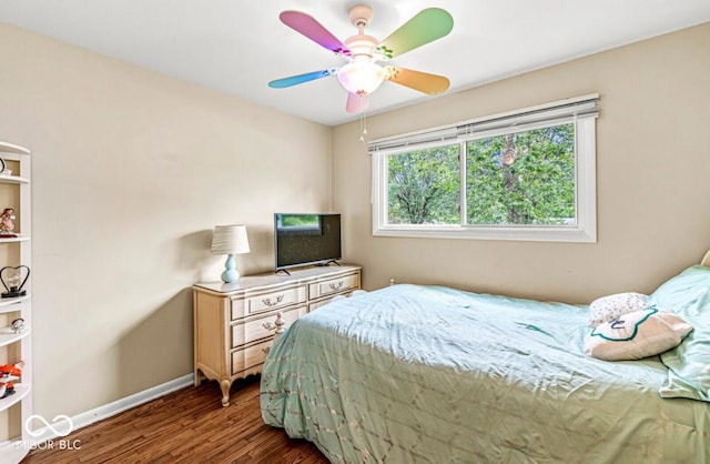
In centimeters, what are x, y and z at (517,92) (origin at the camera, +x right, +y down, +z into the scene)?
(131, -112, 256)

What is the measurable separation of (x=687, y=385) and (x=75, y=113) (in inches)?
131

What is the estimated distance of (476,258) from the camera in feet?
9.23

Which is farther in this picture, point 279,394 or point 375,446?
point 279,394

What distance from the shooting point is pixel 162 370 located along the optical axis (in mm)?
2473

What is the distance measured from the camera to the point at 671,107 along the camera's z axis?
2004mm

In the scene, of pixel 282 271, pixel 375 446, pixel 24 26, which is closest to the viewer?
pixel 375 446

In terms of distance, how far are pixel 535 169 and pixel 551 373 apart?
1.84 meters

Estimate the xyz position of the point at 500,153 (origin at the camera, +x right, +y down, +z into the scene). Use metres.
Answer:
(1.26, -0.67, 2.73)

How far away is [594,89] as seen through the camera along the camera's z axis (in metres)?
2.25

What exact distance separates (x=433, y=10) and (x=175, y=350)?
285 cm

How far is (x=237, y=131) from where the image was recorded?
295 cm

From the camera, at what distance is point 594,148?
2256 millimetres

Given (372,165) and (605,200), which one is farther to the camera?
(372,165)

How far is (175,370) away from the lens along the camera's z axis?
255 centimetres

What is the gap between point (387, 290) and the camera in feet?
8.43

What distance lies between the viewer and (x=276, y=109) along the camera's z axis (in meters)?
3.26

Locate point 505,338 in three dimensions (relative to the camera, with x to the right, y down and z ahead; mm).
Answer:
(757, 534, 1600)

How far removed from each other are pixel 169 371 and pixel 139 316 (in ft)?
1.68

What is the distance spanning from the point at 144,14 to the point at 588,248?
3.20m

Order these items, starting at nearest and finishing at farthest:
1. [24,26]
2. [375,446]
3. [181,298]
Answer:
[375,446] → [24,26] → [181,298]

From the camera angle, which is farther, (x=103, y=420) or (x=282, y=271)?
(x=282, y=271)

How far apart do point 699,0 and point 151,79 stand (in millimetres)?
3450
